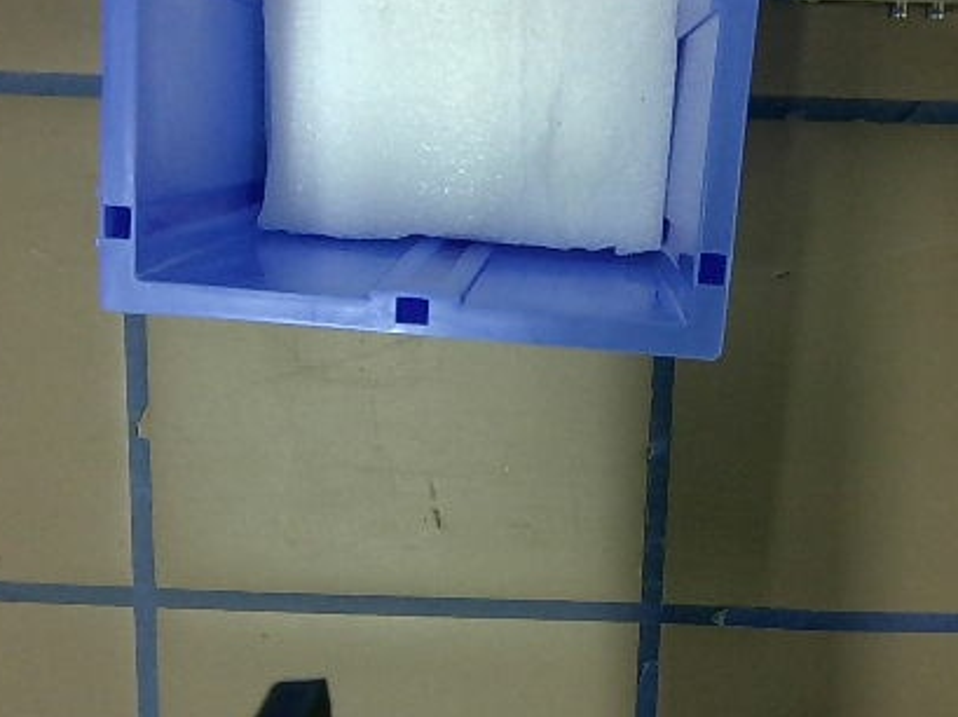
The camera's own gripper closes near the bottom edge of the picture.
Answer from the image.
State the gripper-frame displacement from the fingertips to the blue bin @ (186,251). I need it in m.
left by 0.150 metres; up by 0.053 metres; forward by 0.230 metres
